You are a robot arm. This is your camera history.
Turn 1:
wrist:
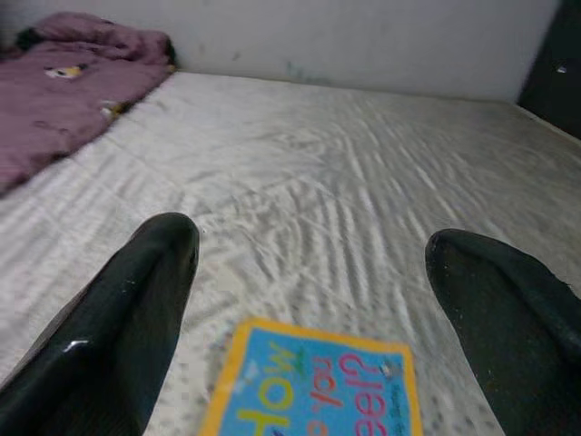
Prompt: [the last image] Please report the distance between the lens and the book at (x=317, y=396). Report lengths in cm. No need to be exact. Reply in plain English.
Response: I'd say 34 centimetres.

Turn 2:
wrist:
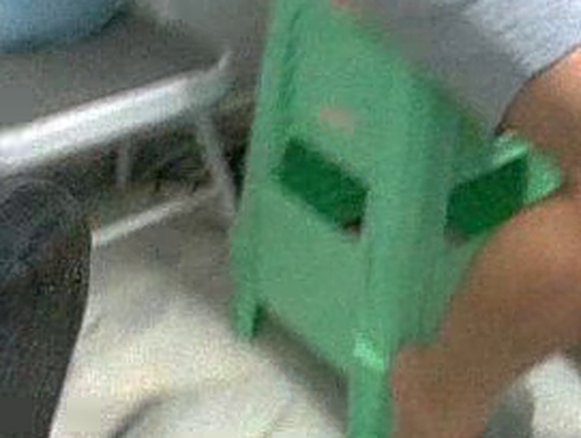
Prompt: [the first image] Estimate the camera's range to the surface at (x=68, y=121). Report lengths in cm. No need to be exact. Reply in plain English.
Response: Approximately 76 centimetres.

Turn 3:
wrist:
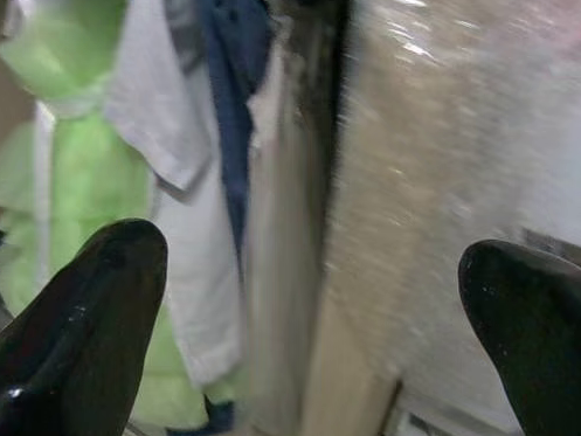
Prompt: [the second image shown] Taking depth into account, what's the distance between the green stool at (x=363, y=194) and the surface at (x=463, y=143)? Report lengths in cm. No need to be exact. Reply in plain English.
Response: Around 16 centimetres, point to point.

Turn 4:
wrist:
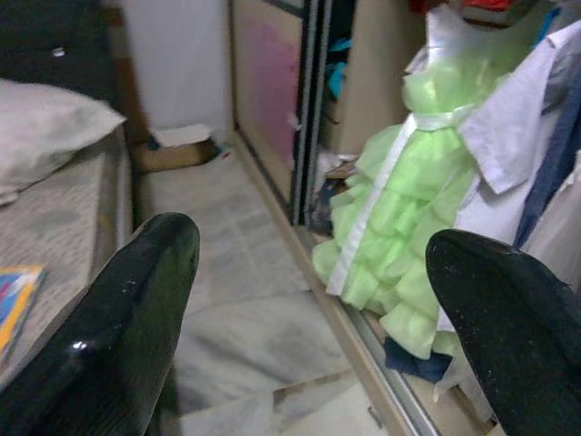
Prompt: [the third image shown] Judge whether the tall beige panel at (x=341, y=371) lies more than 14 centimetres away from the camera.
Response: Yes

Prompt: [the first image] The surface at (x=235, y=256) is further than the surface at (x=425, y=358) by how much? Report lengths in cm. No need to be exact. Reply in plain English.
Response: Estimated 11 centimetres.

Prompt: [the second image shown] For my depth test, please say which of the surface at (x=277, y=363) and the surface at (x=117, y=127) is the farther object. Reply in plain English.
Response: The surface at (x=277, y=363) is more distant.

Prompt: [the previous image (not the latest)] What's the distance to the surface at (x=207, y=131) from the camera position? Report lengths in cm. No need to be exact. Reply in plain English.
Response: Roughly 44 centimetres from the viewpoint.

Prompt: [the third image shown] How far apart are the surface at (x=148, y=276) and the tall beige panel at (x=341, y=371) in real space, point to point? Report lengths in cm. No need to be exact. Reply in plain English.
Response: About 29 centimetres apart.

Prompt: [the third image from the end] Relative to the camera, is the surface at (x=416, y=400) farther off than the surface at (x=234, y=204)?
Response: No

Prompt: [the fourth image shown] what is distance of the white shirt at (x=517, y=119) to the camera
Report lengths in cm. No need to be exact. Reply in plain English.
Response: Roughly 46 centimetres from the viewpoint.

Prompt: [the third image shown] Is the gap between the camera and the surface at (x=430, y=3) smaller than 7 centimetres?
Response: No

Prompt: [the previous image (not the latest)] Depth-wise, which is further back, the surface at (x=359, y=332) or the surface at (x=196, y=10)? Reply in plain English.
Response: The surface at (x=196, y=10), I'd say.

